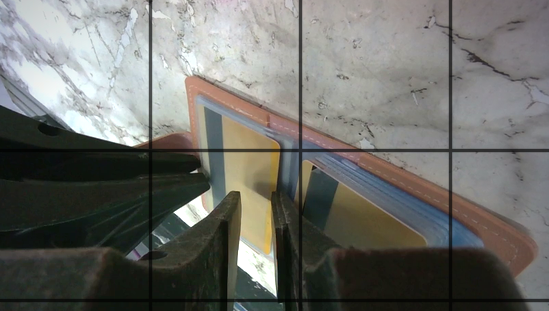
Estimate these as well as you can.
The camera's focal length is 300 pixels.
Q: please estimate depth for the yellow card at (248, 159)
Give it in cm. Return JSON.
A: {"answer_cm": 15.2}
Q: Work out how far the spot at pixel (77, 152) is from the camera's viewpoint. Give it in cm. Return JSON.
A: {"answer_cm": 13.7}
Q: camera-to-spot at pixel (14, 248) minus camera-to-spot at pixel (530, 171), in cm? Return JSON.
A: {"answer_cm": 3.3}
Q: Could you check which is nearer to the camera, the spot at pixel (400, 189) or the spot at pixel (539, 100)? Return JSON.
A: {"answer": "spot at pixel (539, 100)"}
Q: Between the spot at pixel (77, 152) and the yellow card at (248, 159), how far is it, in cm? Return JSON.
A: {"answer_cm": 8.1}
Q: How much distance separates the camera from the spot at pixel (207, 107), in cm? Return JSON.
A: {"answer_cm": 15.6}
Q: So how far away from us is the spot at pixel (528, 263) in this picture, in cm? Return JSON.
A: {"answer_cm": 9.0}
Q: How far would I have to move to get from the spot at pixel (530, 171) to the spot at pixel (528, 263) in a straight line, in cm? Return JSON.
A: {"answer_cm": 3.1}
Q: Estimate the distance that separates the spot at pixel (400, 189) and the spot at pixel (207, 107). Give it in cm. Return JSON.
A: {"answer_cm": 10.2}
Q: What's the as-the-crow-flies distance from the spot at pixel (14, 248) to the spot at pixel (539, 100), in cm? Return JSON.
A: {"answer_cm": 18.1}
